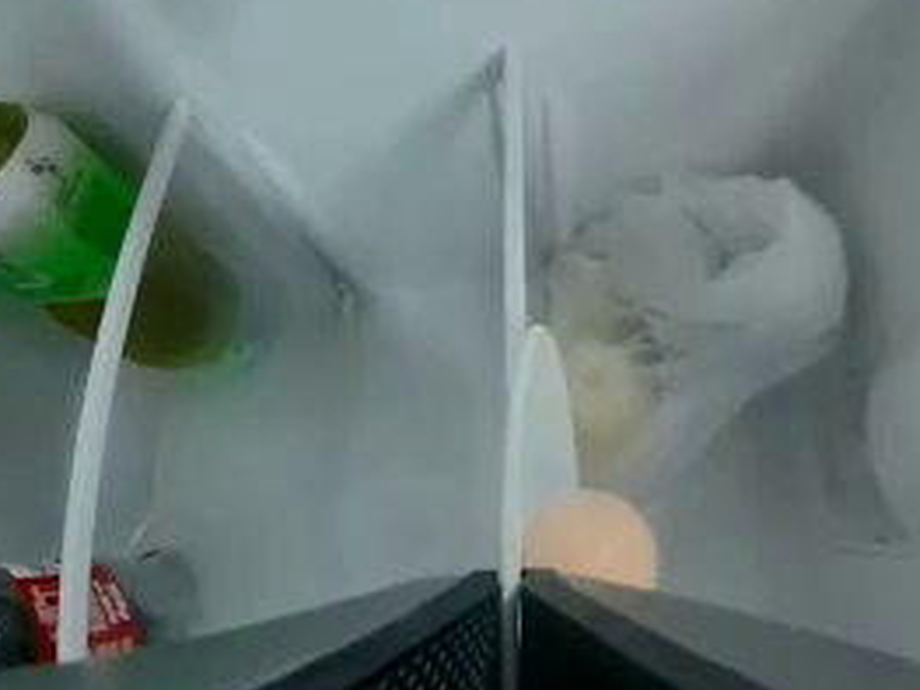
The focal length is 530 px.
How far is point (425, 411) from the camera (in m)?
0.487
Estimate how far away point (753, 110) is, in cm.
30.0
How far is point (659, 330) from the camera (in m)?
0.348
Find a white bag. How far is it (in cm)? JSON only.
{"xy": [701, 292], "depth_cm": 31.0}
